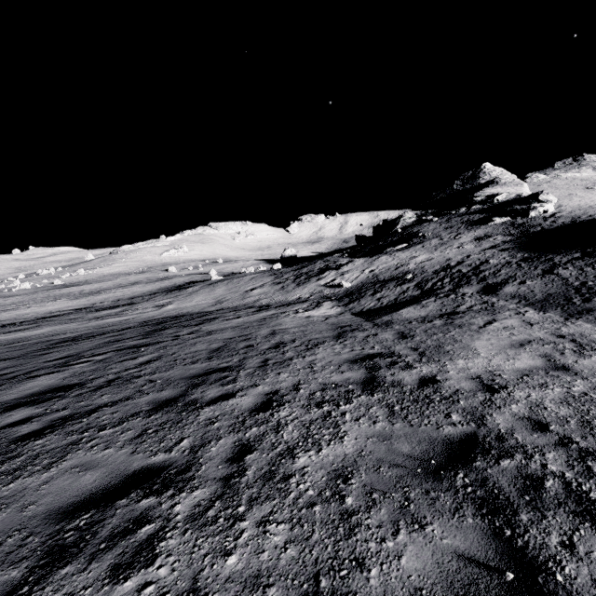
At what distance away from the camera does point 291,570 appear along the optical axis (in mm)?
2426

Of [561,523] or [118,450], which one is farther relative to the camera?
[118,450]

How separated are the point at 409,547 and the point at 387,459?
1.20 m

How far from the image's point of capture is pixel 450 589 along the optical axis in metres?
2.16

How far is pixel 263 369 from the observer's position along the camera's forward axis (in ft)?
24.5

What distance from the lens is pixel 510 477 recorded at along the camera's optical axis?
3211 mm

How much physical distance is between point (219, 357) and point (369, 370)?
4.64 meters

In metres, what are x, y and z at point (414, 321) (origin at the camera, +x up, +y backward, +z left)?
(-0.92, -11.56, -4.53)

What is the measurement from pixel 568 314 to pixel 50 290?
71.6 meters

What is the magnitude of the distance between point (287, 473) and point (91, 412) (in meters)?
4.72

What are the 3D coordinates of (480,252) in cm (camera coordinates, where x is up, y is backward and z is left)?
(346, -2283, -1402)

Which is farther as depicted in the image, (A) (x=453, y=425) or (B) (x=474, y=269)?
(B) (x=474, y=269)

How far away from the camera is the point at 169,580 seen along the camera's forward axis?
244 centimetres

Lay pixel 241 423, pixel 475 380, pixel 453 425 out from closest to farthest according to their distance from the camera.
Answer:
pixel 453 425 < pixel 241 423 < pixel 475 380

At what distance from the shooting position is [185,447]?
4340 mm

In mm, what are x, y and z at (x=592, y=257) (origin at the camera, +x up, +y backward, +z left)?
(2069, -15219, -15052)

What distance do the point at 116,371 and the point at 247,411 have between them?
572 centimetres

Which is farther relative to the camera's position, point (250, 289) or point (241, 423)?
point (250, 289)

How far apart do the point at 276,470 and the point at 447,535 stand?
1893mm

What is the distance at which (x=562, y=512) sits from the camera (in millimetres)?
2713

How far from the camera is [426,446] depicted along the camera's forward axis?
390 cm

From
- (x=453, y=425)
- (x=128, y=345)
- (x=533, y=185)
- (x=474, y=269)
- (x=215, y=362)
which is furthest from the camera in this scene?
(x=533, y=185)

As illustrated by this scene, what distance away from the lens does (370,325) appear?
11.8 m
